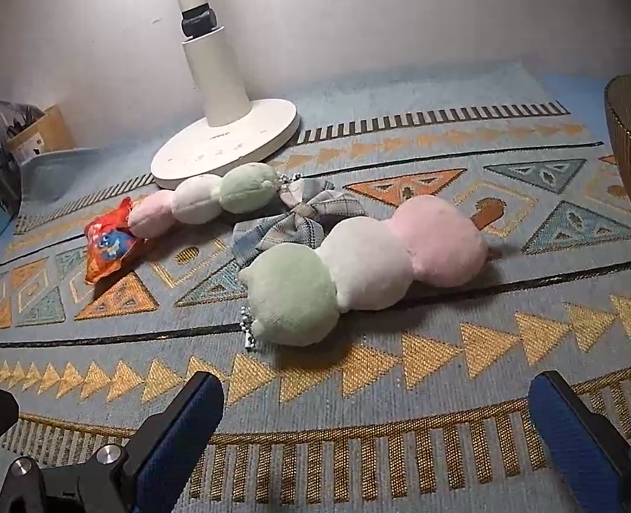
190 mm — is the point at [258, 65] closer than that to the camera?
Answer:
no
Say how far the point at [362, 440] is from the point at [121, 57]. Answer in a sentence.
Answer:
Measured in 3D, the distance from the point at [362, 440] to the point at [121, 57] is 475 mm.
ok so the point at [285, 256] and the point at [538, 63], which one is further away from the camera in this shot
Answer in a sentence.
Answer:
Of the point at [285, 256] and the point at [538, 63], the more distant from the viewpoint is the point at [538, 63].
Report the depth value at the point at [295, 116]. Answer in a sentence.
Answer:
The camera is separated from the point at [295, 116] by 316 mm.
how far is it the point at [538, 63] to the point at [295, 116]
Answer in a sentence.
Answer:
Measured in 3D, the distance from the point at [538, 63] to the point at [295, 116] is 289 mm.
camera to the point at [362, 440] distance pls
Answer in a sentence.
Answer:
Seen from the camera, the point at [362, 440] lies at a depth of 123 mm.
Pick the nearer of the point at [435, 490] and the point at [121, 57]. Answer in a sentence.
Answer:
Between the point at [435, 490] and the point at [121, 57], the one more in the foreground is the point at [435, 490].
